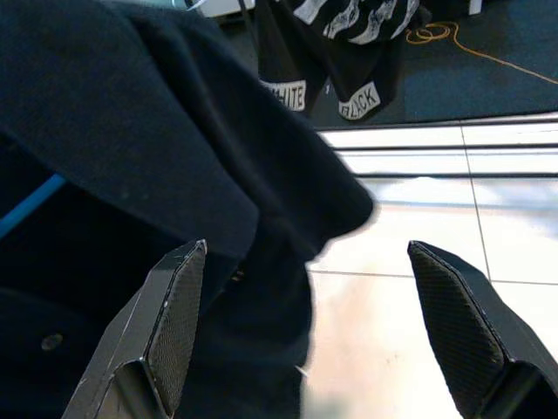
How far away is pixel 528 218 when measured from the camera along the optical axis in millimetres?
785

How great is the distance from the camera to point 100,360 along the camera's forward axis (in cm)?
6.8

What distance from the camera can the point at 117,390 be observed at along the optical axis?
64mm

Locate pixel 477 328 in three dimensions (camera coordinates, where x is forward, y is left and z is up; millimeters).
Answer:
(76, -43, -28)

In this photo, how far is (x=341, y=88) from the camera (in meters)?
0.77

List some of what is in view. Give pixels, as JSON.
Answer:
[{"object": "dark cloth", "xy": [132, 167]}]

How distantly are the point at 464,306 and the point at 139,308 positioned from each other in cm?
7.3

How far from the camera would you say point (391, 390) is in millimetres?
643

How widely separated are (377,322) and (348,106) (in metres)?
0.47

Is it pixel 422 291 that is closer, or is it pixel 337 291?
pixel 422 291

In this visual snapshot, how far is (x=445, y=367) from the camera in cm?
8.9

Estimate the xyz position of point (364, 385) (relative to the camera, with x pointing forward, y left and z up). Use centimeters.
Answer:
(66.4, -16.3, -34.7)

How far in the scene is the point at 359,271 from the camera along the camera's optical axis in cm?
82.4

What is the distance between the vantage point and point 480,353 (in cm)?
7.4

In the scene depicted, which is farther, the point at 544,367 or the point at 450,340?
the point at 450,340

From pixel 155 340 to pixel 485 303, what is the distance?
0.07 metres

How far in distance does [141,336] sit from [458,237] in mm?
856

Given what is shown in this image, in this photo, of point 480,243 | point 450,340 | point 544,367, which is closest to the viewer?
point 544,367
